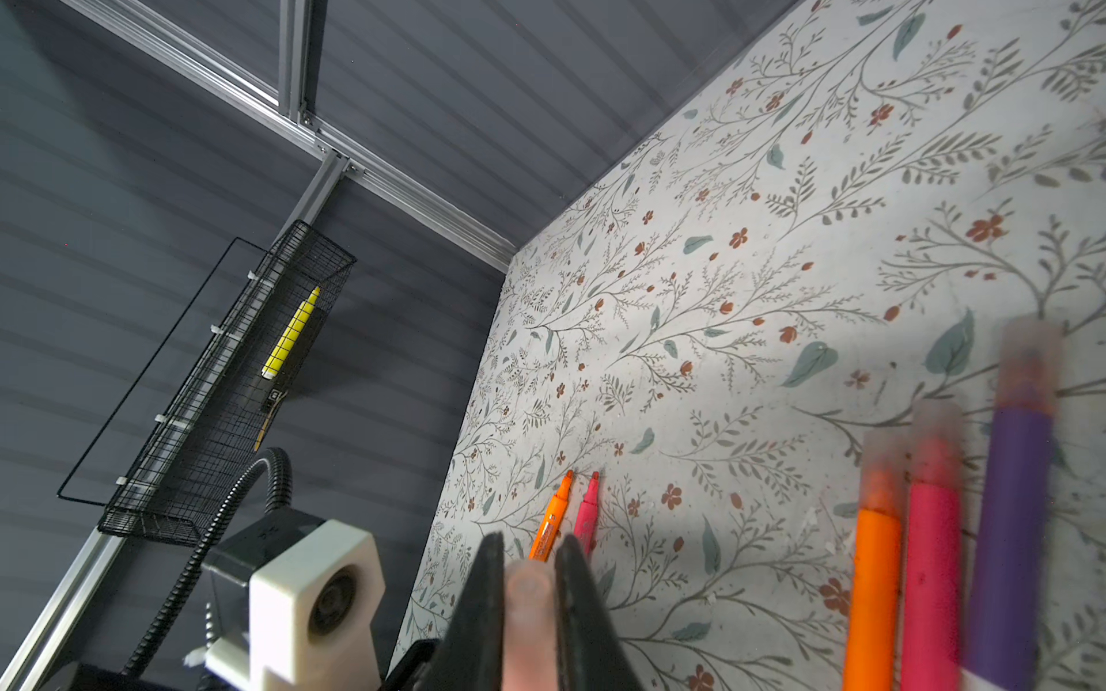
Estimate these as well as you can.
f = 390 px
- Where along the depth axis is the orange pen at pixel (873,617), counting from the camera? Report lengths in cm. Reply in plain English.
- Estimated at 15.8 cm.
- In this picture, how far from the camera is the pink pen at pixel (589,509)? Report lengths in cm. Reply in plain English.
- Its depth is about 32.5 cm.
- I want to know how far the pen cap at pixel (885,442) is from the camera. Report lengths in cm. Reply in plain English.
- I'd say 17.9 cm.
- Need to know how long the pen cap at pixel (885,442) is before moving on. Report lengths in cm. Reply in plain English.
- It's 3.6 cm long.
